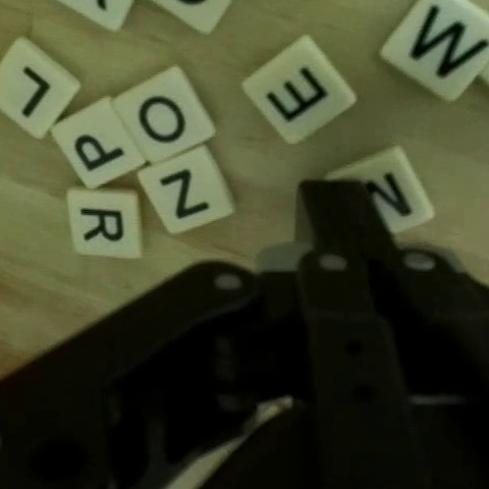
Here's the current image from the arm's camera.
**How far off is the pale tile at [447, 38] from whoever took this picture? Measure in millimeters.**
Approximately 151 mm

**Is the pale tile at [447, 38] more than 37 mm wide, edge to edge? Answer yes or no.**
No

